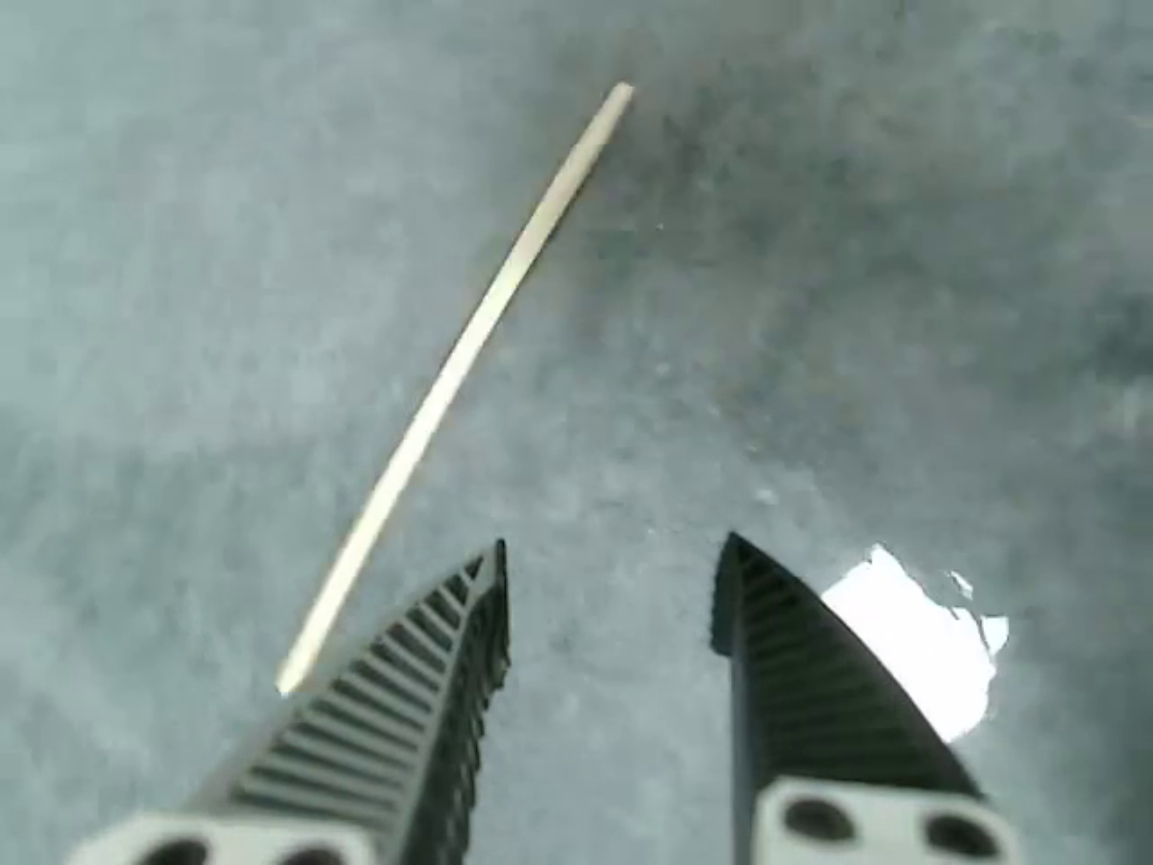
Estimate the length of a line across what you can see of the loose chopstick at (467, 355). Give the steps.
Actual size ≈ 20.4 cm
Edges: (279, 691), (621, 83)
Size in pixels = √((621 - 279)² + (691 - 83)²) = 698 px
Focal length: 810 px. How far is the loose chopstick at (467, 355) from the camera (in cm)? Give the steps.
Distance from the camera = focal length × actual size / size in pixels = 810 × 20.4 / 698 = 23.7 cm
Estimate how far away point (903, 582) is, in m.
0.195
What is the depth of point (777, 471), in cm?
19.9
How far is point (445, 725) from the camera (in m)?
0.093
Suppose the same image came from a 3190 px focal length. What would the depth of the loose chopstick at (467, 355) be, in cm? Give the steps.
Distance from the camera = focal length × actual size / size in pixels = 3190 × 20.4 / 698 = 93.2 cm
